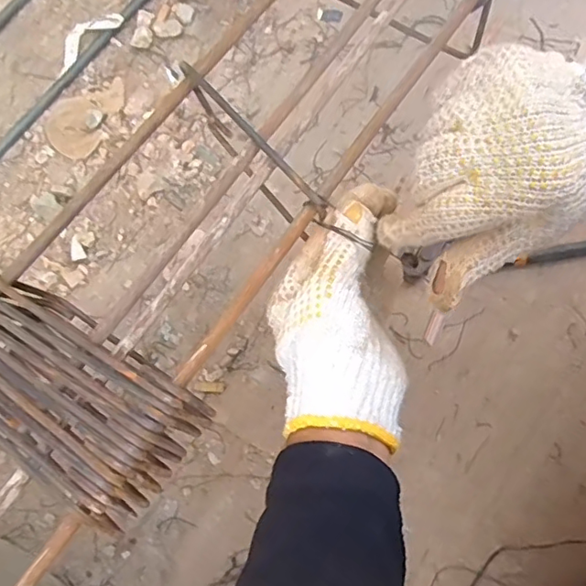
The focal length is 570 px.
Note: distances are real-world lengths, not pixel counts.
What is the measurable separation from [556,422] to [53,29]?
66.7cm

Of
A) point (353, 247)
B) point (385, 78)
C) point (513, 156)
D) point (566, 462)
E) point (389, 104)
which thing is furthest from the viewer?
point (385, 78)

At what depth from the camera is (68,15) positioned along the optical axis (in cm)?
67.9

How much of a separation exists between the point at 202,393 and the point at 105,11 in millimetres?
456

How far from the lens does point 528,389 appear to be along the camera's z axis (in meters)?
0.483

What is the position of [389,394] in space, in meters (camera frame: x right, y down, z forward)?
(0.051, 0.053, 0.292)

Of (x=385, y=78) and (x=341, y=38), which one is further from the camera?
(x=385, y=78)

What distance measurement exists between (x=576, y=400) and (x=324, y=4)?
19.68 inches

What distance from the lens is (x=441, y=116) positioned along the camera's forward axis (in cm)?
26.8

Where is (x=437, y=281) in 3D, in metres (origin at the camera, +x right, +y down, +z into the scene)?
(0.075, -0.005, 0.287)

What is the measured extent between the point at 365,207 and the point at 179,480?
0.308 meters

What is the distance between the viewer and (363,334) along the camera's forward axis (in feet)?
0.947

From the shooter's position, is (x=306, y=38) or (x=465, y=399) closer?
(x=465, y=399)

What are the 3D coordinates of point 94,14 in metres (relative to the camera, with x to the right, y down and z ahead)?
(-0.218, -0.310, 0.676)

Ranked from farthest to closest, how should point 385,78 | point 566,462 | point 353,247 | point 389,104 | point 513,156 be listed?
1. point 385,78
2. point 566,462
3. point 389,104
4. point 353,247
5. point 513,156

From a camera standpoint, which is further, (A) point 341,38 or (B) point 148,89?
(B) point 148,89

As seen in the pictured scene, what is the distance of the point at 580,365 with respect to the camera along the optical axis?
19.05 inches

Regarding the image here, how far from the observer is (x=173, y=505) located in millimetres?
488

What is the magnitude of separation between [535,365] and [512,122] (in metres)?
0.310

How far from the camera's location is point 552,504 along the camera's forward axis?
17.78 inches

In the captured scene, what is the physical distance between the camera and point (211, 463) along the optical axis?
49.6cm

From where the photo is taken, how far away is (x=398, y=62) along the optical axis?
2.003 ft

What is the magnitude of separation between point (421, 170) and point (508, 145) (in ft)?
0.132
